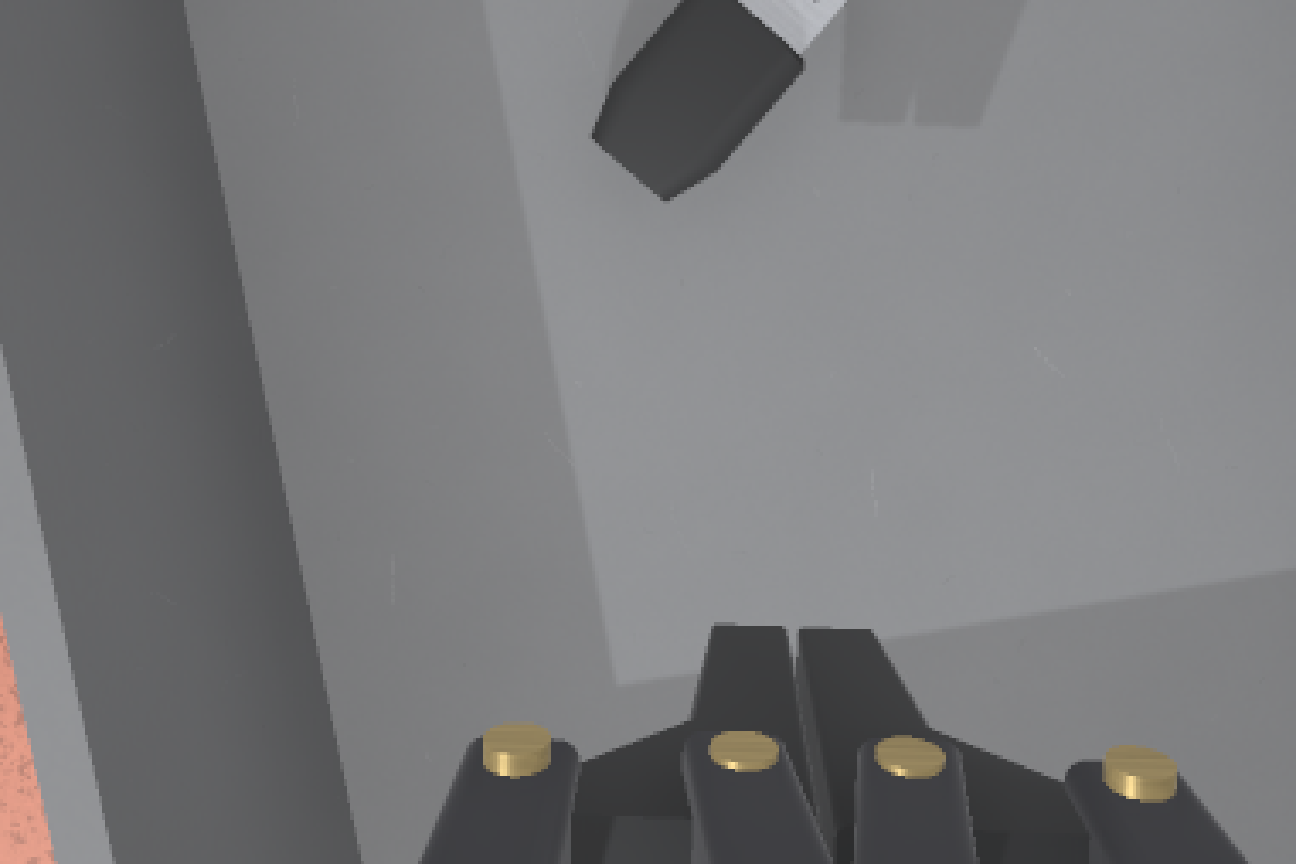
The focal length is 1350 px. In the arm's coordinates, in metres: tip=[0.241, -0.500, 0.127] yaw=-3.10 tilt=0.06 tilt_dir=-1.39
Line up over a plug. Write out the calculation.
Plug: pixel (726, 52)
Spot straight below the gripper: (770, 574)
Error right in the image: about -0.008 m
Error up in the image: about 0.057 m
Image right, in the arm's axes = (cos(yaw), sin(yaw)) = (cos(-3.10), sin(-3.10)) = (-0.999, -0.042)
Image up, in the arm's axes = (-sin(yaw), cos(yaw)) = (0.042, -0.999)
Move = error right * image right + error up * image up = -0.008 * (-0.999, -0.042) + 0.057 * (0.042, -0.999) = (0.010, -0.057) m
Target = tip + move = (0.241, -0.500) + (0.010, -0.057) = (0.251, -0.557) m
Length of the move = sqrt(0.010^2 + (-0.057)^2) = 0.058 m
Lined up before the move (within 0.02 m)? 0.058 >= 0.02, so no
